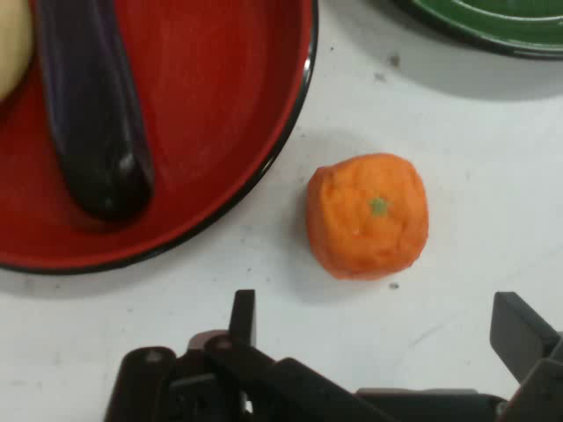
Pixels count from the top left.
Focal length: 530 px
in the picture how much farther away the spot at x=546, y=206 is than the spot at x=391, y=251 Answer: 4.6 cm more distance.
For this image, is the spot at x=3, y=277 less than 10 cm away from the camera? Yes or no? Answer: no
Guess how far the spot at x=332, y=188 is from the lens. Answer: Somewhere near 23.2 cm.
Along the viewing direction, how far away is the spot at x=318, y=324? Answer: Approximately 27.3 cm.
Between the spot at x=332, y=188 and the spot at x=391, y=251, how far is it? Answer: Straight line: 3.7 cm.
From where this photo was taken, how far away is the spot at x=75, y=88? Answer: The spot at x=75, y=88 sits about 25.5 cm away.
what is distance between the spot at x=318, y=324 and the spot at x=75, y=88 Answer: 16.7 cm
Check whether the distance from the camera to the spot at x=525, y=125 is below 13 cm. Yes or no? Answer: no
